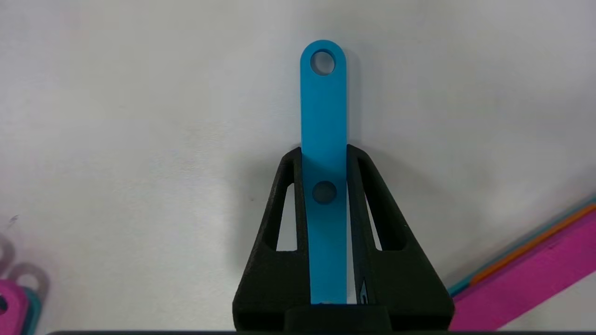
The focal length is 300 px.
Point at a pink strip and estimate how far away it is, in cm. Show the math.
Pixel: (551, 268)
Edge pixels: (516, 260), (542, 301)
Size in the image = √((542 − 516)² + (301 − 260)²) = 49 px
True size ≈ 2.0 cm
Distance = focal length × true size ÷ size in the image = 300 × 2.0 ÷ 49 = 12.2 cm
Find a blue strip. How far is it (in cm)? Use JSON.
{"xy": [323, 89], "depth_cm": 11.7}
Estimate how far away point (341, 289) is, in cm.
12.7
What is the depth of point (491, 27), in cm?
12.7
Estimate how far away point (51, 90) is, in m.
0.125
